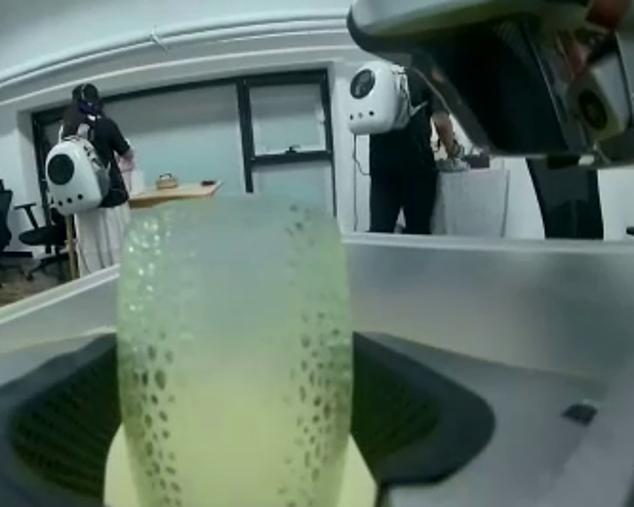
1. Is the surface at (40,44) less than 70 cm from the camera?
No
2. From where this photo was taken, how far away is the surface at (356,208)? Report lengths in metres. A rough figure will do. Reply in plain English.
From where the picture was taken, the surface at (356,208) is about 2.97 m away.
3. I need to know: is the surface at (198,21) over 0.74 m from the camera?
Yes
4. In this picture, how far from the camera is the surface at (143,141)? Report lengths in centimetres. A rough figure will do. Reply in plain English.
The camera is separated from the surface at (143,141) by 232 cm.
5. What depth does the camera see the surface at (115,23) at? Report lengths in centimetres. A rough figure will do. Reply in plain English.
The estimated depth of the surface at (115,23) from the camera is 155 cm.
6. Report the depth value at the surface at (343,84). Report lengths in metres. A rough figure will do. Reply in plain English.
The surface at (343,84) sits 2.41 m from the camera.
